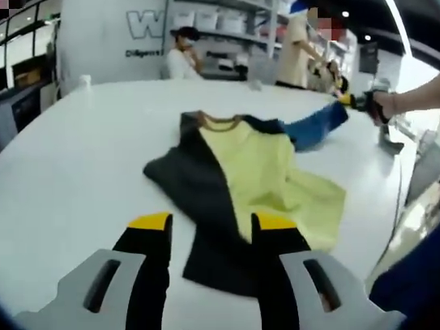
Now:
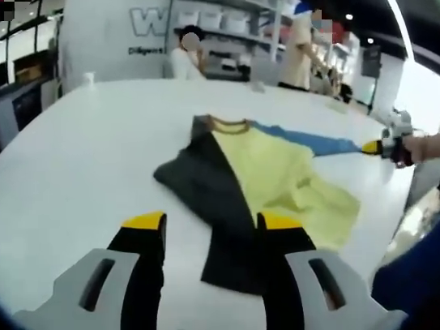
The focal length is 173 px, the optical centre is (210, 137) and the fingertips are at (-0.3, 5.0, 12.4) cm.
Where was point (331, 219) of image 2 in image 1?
[319, 214]
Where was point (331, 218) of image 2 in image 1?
[320, 213]
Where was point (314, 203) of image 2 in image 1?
[302, 198]
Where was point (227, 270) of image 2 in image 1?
[217, 269]
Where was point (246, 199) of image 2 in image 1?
[232, 196]
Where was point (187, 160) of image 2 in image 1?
[176, 157]
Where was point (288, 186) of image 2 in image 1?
[275, 182]
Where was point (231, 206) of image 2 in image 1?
[217, 203]
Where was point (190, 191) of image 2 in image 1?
[178, 188]
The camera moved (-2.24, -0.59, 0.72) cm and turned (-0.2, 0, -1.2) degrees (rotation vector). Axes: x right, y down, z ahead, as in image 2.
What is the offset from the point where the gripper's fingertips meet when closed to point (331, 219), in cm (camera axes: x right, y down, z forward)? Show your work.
Match in image 1: (319, 214)
Lens distortion: too large to triangulate
Depth by eye ~ 20.3 cm
Right of the camera ~ 19.3 cm
Down from the camera ~ 13.1 cm
From the fingertips = (right, down, depth) - fingertips = (19.3, 13.1, 20.3) - (-0.3, 5.0, 12.4) = (19.6, 8.1, 7.9) cm
Is that point where the fingertips would close? no
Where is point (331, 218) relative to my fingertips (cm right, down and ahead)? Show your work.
Match in image 1: (320, 213)
Lens distortion: too large to triangulate
Depth by eye ~ 20.4 cm
Right of the camera ~ 19.5 cm
Down from the camera ~ 13.0 cm
From the fingertips = (right, down, depth) - fingertips = (19.5, 13.0, 20.4) - (-0.3, 5.0, 12.4) = (19.8, 8.0, 8.0) cm
Is that point where the fingertips would close? no
